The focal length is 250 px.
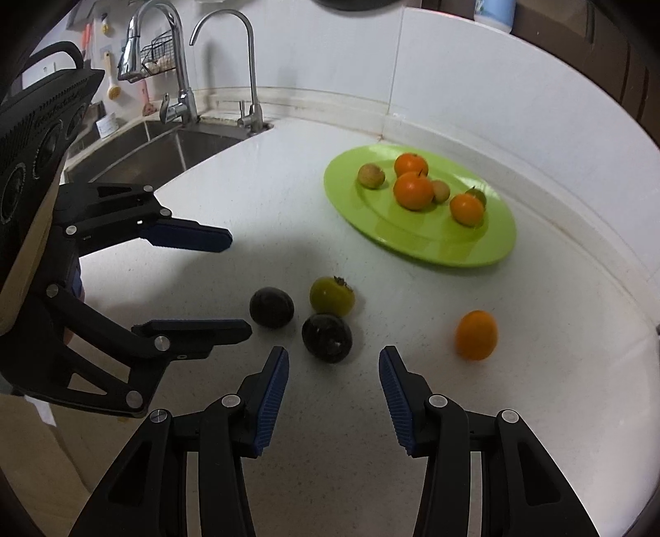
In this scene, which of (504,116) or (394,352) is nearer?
(394,352)

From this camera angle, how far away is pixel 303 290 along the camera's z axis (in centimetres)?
18.5

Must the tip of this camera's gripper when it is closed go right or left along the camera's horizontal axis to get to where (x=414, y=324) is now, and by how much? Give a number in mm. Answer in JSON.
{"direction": "right", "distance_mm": 56}

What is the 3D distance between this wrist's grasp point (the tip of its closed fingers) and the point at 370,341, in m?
0.04

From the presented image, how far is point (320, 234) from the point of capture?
0.22 meters

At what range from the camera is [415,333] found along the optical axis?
169 millimetres

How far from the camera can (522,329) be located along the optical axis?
174 millimetres

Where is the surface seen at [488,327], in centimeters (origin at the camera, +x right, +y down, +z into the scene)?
(10.1, 2.8, 14.2)

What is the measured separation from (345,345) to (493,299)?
0.470ft

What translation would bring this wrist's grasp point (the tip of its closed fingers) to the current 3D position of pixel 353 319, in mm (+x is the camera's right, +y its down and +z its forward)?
(13, -12, 44)

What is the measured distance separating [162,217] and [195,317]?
7.6 cm

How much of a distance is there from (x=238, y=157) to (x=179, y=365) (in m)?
0.29

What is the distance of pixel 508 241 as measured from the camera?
21.0 cm

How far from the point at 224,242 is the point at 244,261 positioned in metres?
0.05

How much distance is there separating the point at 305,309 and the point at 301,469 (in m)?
0.11

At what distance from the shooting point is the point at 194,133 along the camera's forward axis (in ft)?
1.48

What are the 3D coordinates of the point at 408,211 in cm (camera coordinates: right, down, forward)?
(7.6, -7.3, 24.2)

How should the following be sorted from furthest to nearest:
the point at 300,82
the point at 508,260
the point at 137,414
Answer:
the point at 300,82 → the point at 508,260 → the point at 137,414

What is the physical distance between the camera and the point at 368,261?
20.6cm

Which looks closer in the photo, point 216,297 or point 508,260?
point 216,297

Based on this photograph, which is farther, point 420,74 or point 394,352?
point 420,74

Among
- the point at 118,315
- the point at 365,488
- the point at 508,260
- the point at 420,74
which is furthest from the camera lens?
the point at 420,74

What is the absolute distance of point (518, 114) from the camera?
0.22m

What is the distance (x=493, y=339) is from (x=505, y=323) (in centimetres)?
5.4

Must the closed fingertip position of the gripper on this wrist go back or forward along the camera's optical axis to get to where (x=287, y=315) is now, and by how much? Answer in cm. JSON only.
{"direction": "forward", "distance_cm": 2.5}

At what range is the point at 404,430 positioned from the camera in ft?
0.24

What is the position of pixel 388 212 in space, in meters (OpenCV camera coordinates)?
(0.054, -0.069, 0.238)
